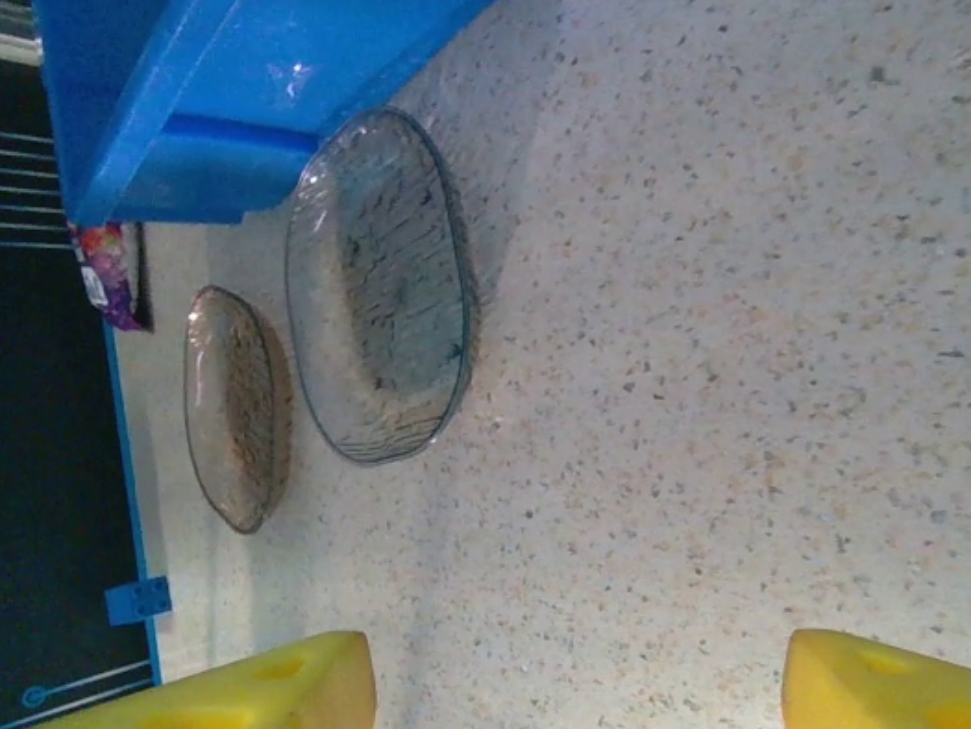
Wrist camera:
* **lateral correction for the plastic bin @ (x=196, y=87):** 139 mm to the left.
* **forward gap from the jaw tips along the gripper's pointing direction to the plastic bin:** 219 mm.
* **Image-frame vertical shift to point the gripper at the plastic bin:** Up.
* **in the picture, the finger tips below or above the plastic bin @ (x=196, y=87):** Below.
